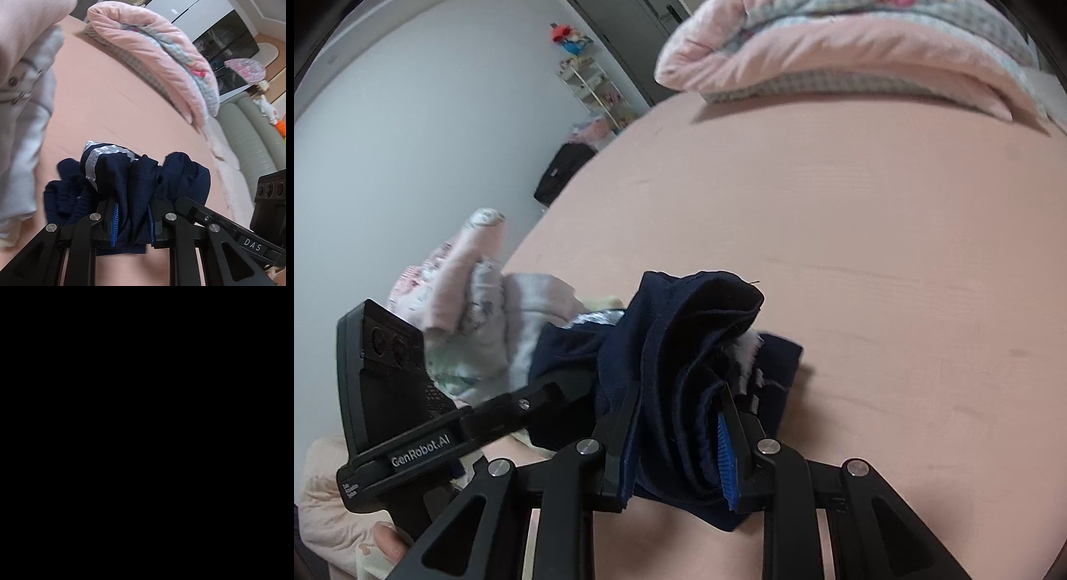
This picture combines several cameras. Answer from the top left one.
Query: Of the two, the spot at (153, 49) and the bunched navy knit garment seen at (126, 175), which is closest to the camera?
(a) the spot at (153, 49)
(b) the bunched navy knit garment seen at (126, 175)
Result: (b)
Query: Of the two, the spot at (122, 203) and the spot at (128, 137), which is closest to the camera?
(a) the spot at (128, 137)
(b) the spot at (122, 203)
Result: (b)
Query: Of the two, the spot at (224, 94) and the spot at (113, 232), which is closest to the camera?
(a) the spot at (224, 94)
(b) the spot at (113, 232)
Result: (b)
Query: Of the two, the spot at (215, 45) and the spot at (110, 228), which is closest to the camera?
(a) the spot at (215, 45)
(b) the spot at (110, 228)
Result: (b)
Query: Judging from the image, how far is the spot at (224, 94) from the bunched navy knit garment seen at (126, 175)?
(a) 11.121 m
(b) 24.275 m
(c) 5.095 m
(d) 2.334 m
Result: (d)
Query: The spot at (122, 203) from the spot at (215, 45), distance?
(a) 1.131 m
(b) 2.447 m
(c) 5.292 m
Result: (b)
